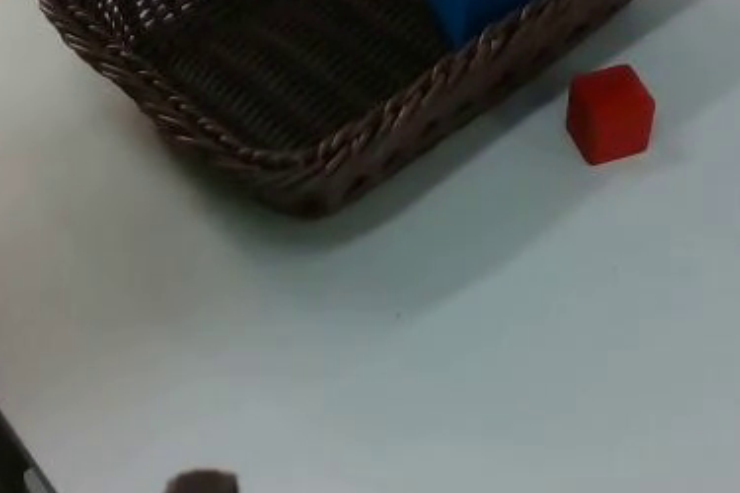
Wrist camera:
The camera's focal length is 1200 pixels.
distance from camera to the basket at [312, 192]?
[a] 19 in [b] 28 in
[a]
Before the grasp: does the red block at [608, 111] fit within a 0.7 in grip aperture?
[a] Yes [b] No
[b]
how far is it the red block at [608, 111] to the basket at [312, 192]
[a] 4 in [b] 8 in [c] 5 in [d] 3 in
[c]
